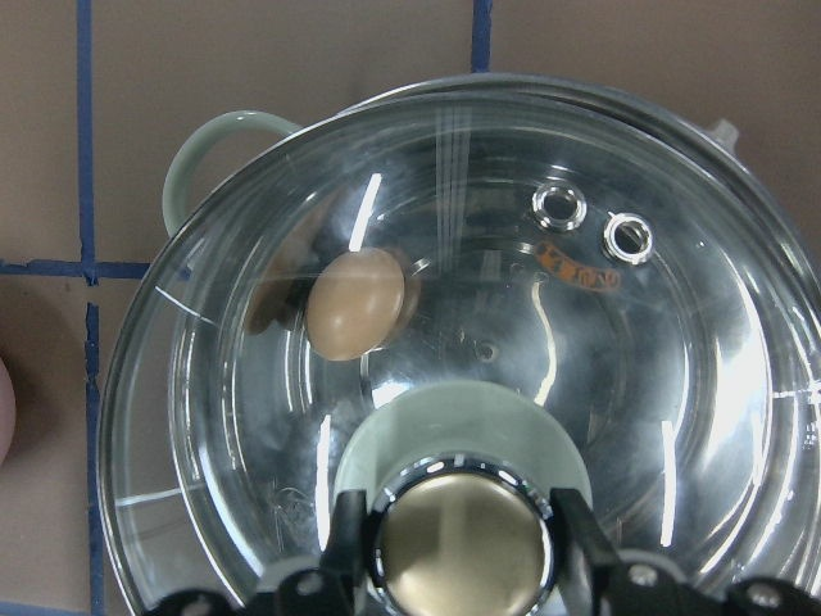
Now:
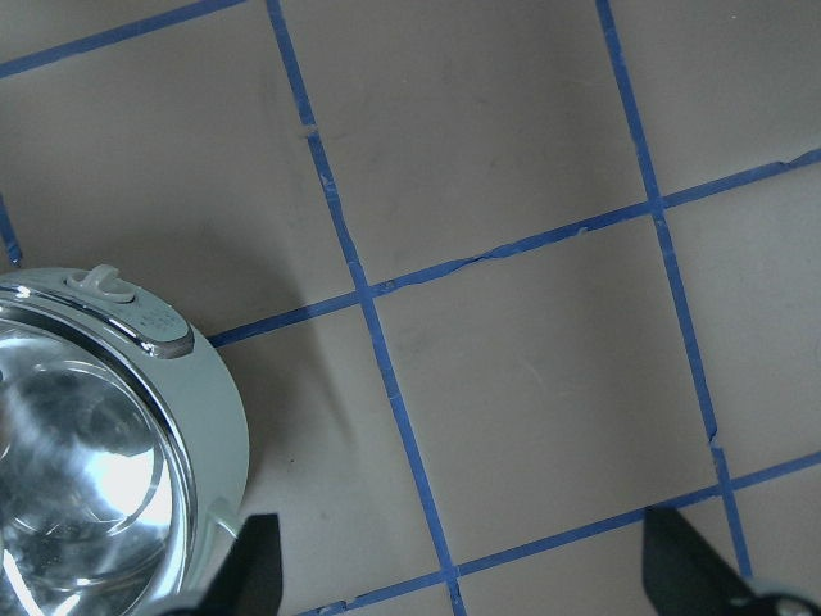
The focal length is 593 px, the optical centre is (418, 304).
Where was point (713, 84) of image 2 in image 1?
out of view
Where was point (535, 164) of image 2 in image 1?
out of view
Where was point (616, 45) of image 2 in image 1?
out of view
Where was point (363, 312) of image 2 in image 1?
out of view
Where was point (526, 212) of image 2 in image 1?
out of view
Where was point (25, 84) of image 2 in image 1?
out of view
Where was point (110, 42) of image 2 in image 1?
out of view
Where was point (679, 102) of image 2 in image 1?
out of view
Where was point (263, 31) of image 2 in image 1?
out of view
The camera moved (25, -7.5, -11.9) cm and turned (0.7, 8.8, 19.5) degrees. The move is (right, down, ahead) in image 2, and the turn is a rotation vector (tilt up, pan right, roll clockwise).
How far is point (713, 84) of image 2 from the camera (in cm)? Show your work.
Same point in image 1: out of view, so can't triangulate
Depth by eye ≈ 45.1 cm
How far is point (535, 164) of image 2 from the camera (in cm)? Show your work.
Same point in image 1: out of view, so can't triangulate
Depth by eye ≈ 45.3 cm
